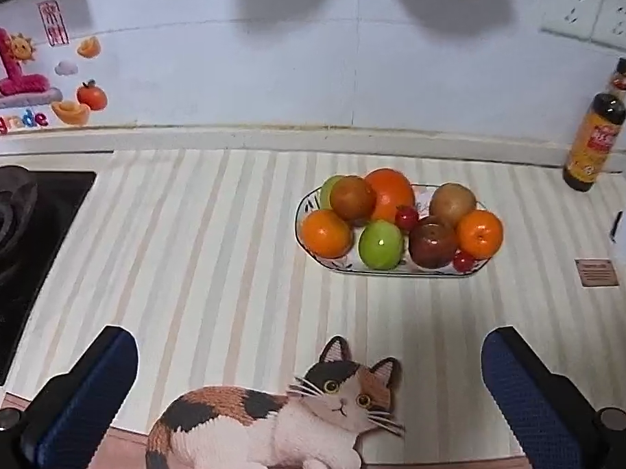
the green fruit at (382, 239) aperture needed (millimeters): 55
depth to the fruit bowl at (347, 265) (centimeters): 53.6
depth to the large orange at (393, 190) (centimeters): 53.7
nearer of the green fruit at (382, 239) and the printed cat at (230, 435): printed cat
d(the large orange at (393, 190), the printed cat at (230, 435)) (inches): 14.1
